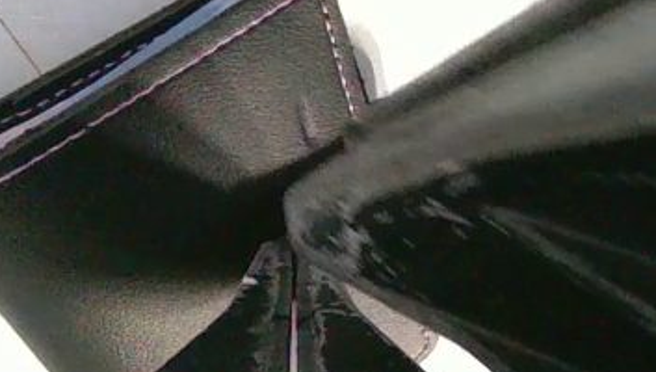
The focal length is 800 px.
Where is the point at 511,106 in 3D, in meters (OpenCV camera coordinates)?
(0.017, -0.007, 0.075)

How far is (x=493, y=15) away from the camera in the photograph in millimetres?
175

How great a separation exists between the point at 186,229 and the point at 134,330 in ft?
0.067

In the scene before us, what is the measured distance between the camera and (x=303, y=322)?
107 millimetres

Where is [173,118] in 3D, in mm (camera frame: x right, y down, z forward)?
(-25, -11, 127)

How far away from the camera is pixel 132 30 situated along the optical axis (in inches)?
5.07

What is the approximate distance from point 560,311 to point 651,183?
0.023 meters

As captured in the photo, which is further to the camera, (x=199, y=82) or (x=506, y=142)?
(x=199, y=82)

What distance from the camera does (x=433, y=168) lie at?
87mm

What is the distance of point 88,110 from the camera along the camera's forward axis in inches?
4.67

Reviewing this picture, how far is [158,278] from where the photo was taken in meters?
0.136

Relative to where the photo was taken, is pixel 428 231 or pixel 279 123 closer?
pixel 428 231

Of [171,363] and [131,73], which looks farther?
[131,73]

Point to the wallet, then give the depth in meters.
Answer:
[132,190], 0.127 meters

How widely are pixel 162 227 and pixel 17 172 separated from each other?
0.027 meters

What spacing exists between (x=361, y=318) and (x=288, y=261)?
1.20 inches

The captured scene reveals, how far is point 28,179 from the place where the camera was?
11.6cm

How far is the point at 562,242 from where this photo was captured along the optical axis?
8.3 centimetres
